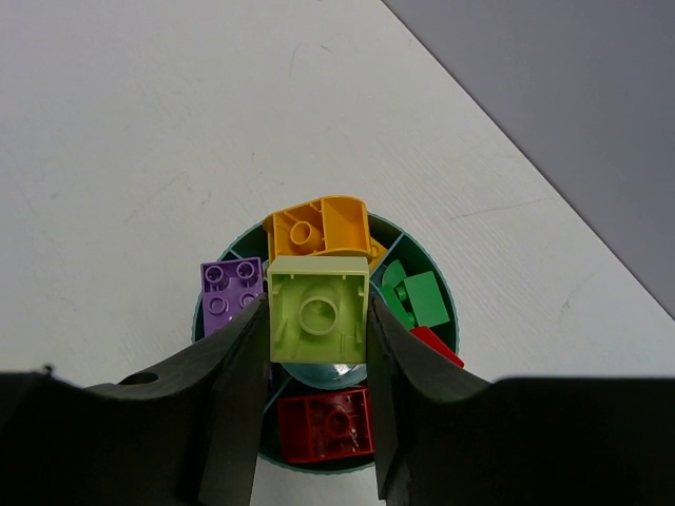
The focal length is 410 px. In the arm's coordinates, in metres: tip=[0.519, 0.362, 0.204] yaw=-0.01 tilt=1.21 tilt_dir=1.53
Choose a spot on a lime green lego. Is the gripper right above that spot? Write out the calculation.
Lime green lego: pixel (317, 292)
Spot straight below the gripper: (320, 305)
Offset right in the picture: about -0.001 m
Offset up in the picture: about 0.001 m
Picture right, in the arm's axes = (cos(yaw), sin(yaw)) = (cos(-0.01), sin(-0.01)) = (1.000, -0.010)
Picture up, in the arm's axes = (-sin(yaw), cos(yaw)) = (0.010, 1.000)
Move = offset right * picture right + offset up * picture up = -0.001 * (1.000, -0.010) + 0.001 * (0.010, 1.000) = (-0.001, 0.001) m
Goal = tip + move = (0.519, 0.362) + (-0.001, 0.001) = (0.518, 0.363) m
Length of the move = sqrt((-0.001)^2 + 0.001^2) = 0.001 m
Lined up (within 0.02 m)? 0.001 < 0.02, so yes
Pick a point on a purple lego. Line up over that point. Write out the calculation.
Purple lego: pixel (233, 281)
Spot straight below the gripper: (320, 305)
Offset right in the picture: about -0.043 m
Offset up in the picture: about 0.026 m
Picture right, in the arm's axes = (cos(yaw), sin(yaw)) = (cos(-0.01), sin(-0.01)) = (1.000, -0.010)
Picture up, in the arm's axes = (-sin(yaw), cos(yaw)) = (0.010, 1.000)
Move = offset right * picture right + offset up * picture up = -0.043 * (1.000, -0.010) + 0.026 * (0.010, 1.000) = (-0.043, 0.026) m
Goal = tip + move = (0.519, 0.362) + (-0.043, 0.026) = (0.476, 0.388) m
Length of the move = sqrt((-0.043)^2 + 0.026^2) = 0.050 m
Lined up before moving (within 0.02 m)? 0.050 >= 0.02, so no
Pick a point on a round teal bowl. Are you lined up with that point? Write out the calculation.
Round teal bowl: pixel (289, 384)
Spot straight below the gripper: (320, 305)
Offset right in the picture: about -0.012 m
Offset up in the picture: about -0.026 m
Picture right, in the arm's axes = (cos(yaw), sin(yaw)) = (cos(-0.01), sin(-0.01)) = (1.000, -0.010)
Picture up, in the arm's axes = (-sin(yaw), cos(yaw)) = (0.010, 1.000)
Move = offset right * picture right + offset up * picture up = -0.012 * (1.000, -0.010) + (-0.026) * (0.010, 1.000) = (-0.012, -0.026) m
Goal = tip + move = (0.519, 0.362) + (-0.012, -0.026) = (0.507, 0.336) m
Length of the move = sqrt((-0.012)^2 + (-0.026)^2) = 0.029 m
Lined up (within 0.02 m)? 0.029 >= 0.02, so no
